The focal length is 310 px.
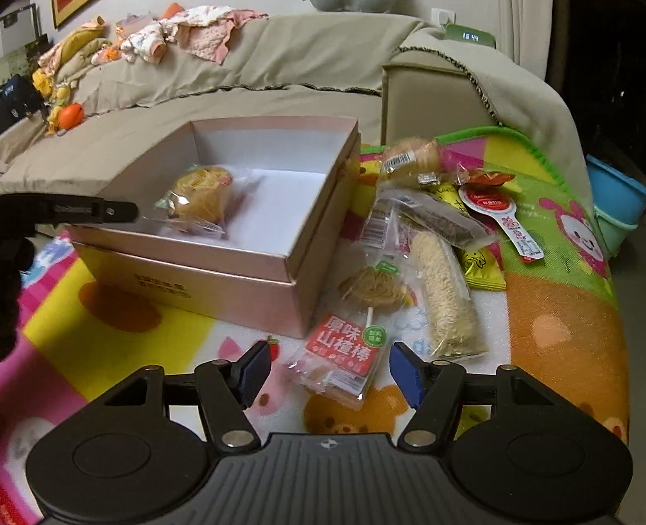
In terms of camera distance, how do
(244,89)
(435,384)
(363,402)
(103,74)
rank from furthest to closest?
1. (103,74)
2. (244,89)
3. (363,402)
4. (435,384)

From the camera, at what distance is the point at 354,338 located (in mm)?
170

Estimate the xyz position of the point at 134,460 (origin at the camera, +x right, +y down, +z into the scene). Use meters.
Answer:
(-0.036, 0.037, 0.042)

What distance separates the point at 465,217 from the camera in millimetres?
223

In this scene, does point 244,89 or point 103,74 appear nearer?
point 244,89

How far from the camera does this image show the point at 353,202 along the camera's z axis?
283mm

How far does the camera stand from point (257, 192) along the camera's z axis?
293 mm

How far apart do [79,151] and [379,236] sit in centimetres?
109.7

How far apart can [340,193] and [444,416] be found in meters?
0.187

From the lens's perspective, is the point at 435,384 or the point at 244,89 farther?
the point at 244,89

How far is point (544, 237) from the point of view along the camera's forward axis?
24.0 cm

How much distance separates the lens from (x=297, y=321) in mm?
170

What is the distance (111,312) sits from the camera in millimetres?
200

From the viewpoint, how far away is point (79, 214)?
6.35 inches

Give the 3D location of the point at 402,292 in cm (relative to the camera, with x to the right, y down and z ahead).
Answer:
(5.4, 2.0, 20.4)

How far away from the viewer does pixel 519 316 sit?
18.3cm

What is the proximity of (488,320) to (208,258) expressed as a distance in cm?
17.7

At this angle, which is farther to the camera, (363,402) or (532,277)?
(532,277)

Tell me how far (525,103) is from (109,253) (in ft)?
1.437

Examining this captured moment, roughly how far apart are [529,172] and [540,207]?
75mm

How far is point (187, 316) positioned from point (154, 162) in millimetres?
169

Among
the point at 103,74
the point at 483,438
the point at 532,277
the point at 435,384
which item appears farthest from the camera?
the point at 103,74

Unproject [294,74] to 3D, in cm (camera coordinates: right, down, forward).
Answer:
(-9.6, -61.4, 87.4)
